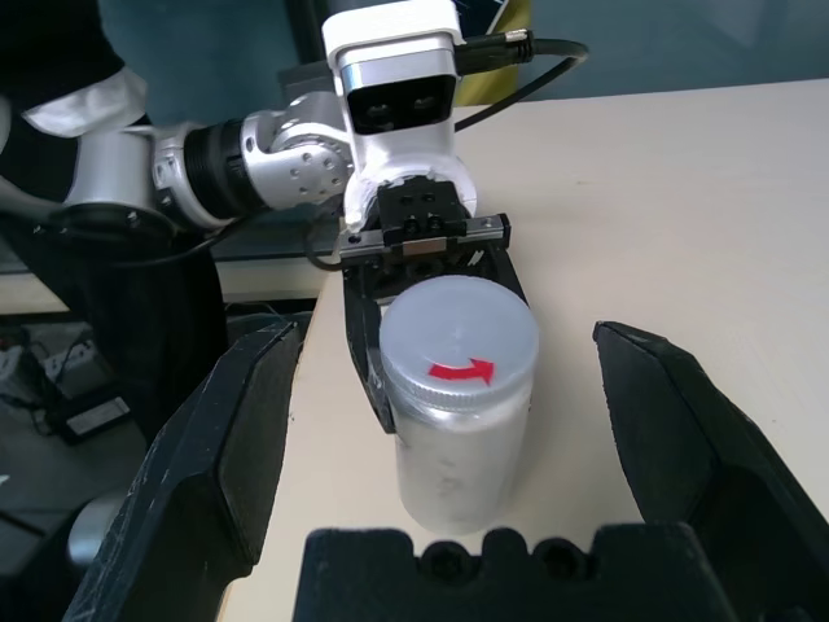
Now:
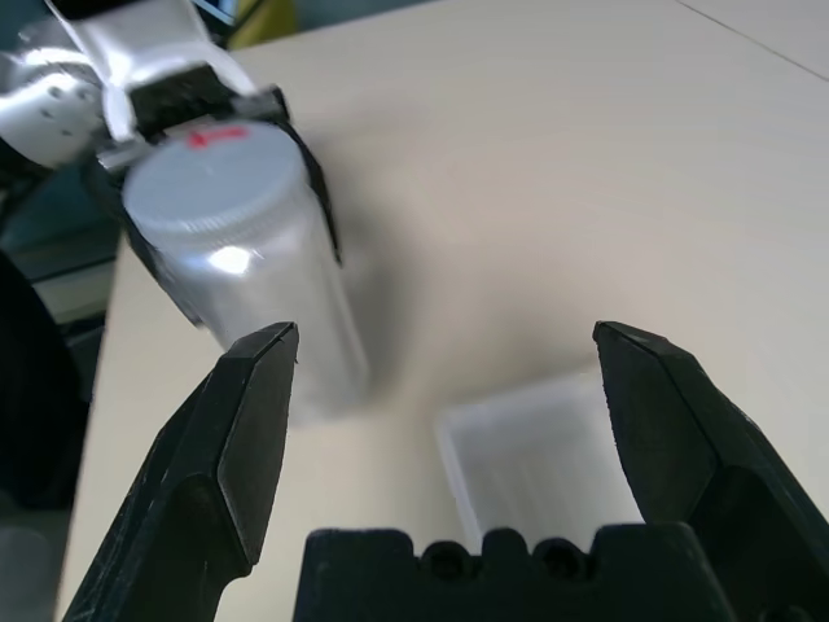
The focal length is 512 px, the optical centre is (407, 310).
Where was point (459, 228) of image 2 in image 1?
hidden
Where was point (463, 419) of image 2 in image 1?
hidden
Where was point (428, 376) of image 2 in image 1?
[574, 500]
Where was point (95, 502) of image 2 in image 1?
hidden
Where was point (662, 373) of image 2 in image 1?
on the gripper
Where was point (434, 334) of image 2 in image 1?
[589, 455]
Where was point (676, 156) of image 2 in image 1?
out of view
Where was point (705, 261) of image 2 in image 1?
out of view
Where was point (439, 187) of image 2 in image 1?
[622, 290]
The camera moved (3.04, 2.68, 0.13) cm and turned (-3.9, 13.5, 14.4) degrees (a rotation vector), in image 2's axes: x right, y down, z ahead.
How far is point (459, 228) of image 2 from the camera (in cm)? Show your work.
In image 1: hidden, so can't triangulate
Depth ≈ 36.1 cm
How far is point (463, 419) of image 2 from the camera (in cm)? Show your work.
In image 1: hidden, so can't triangulate
Depth ≈ 26.2 cm
